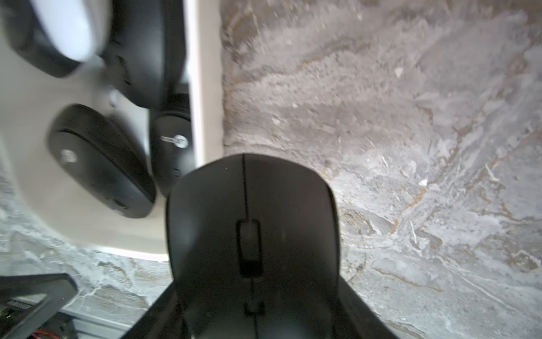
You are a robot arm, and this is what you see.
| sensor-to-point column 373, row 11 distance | 13.3 cm |
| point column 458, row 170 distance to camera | 15.1 cm |
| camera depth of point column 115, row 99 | 15.5 cm |
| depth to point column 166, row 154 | 15.7 cm |
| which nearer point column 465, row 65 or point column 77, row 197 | point column 465, row 65 |
